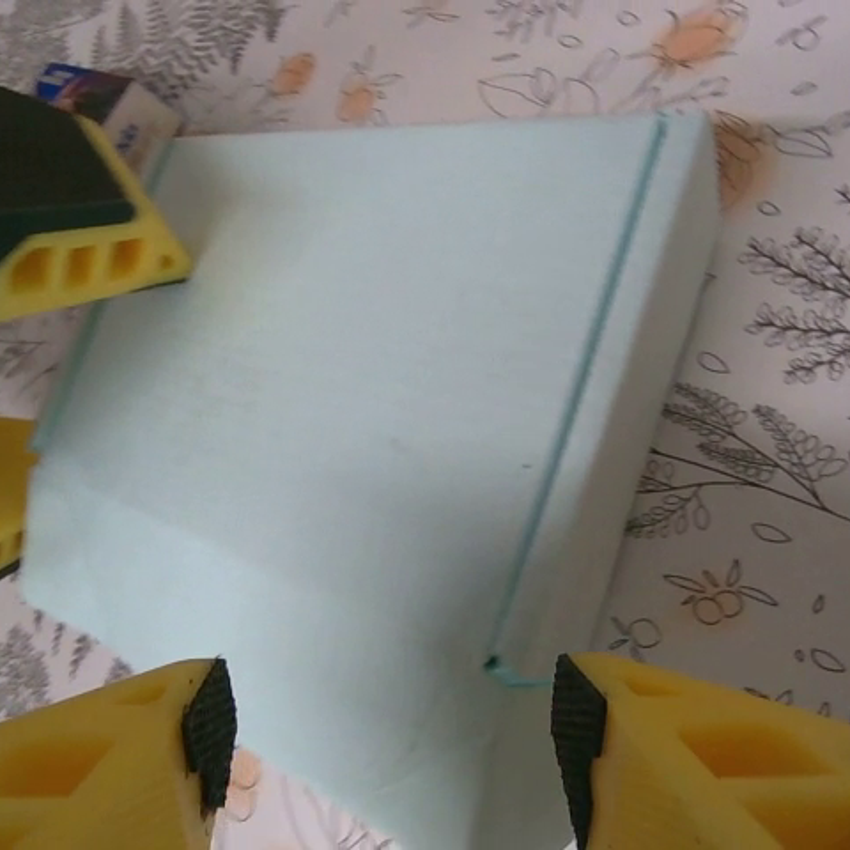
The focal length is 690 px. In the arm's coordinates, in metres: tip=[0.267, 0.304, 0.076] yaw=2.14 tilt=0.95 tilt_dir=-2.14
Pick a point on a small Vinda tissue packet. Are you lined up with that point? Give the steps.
Small Vinda tissue packet: at (130, 114)
Going straight down, the gripper lands at: (466, 690)
Error right in the picture ≈ -0.129 m
Error up in the picture ≈ 0.206 m
Picture right, in the arm's axes = (cos(yaw), sin(yaw)) = (cos(2.14), sin(2.14)) = (-0.539, 0.842)
Picture up, in the arm's axes = (-sin(yaw), cos(yaw)) = (-0.842, -0.539)
Move = error right × picture right + error up × picture up = -0.129 × (-0.539, 0.842) + 0.206 × (-0.842, -0.539) = (-0.104, -0.220) m
Target = tip + move = (0.267, 0.304) + (-0.104, -0.220) = (0.163, 0.084) m
Length of the move = √((-0.104)² + (-0.220)²) = 0.243 m
Lined up (within 0.02 m)? 0.243 ≥ 0.02, so no
